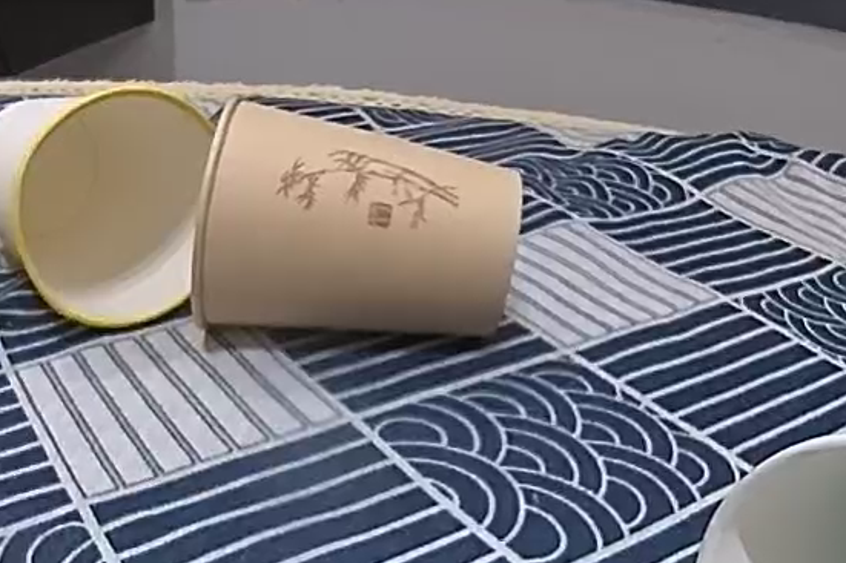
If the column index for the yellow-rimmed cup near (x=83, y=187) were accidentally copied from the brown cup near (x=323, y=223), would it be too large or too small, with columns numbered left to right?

too large

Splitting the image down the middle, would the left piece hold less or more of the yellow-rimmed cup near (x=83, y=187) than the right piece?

more

